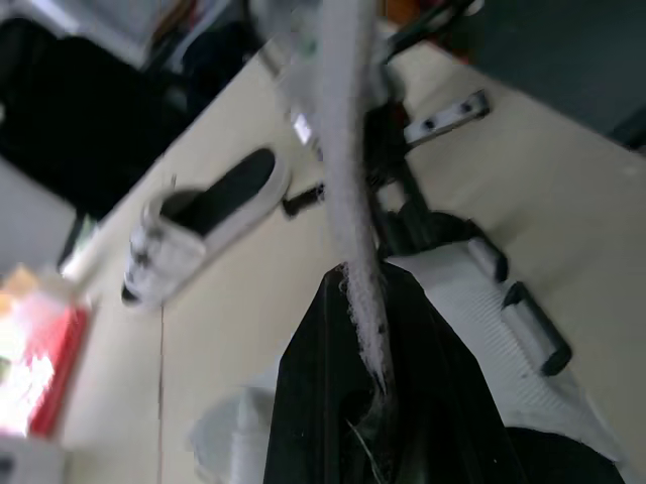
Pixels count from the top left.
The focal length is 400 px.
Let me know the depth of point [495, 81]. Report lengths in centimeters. 27.7 cm
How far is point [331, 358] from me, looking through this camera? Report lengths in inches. 2.4 in
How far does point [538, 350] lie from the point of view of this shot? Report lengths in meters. 0.157 m
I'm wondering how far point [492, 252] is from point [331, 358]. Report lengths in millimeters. 152 mm
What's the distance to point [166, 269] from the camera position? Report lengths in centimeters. 40.3 cm
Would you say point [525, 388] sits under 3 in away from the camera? no
